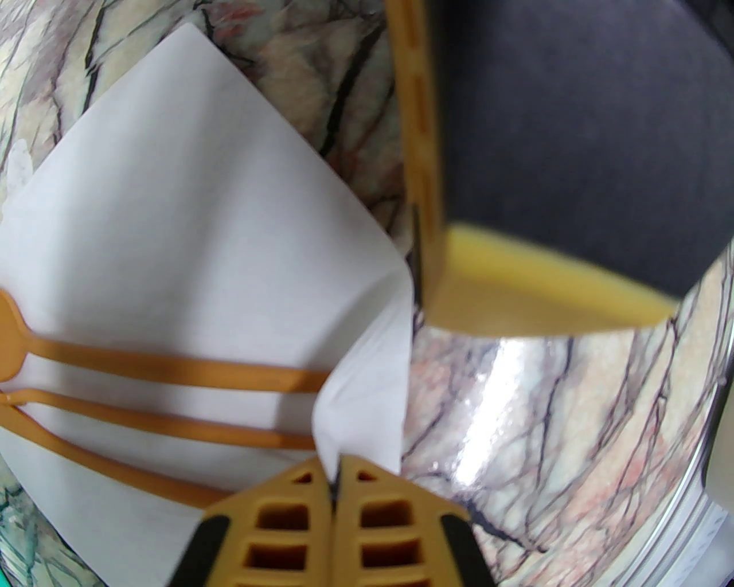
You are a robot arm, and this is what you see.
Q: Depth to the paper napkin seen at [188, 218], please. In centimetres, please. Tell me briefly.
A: 10.6 centimeters from the camera.
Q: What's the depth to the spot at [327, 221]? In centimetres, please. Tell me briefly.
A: 10.5 centimeters from the camera.
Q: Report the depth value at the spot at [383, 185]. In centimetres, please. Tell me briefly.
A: The depth is 10.4 centimeters.
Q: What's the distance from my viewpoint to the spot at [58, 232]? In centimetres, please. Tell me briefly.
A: 10.9 centimeters, roughly.
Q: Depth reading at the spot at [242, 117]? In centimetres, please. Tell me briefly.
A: Looks like 10.5 centimeters.
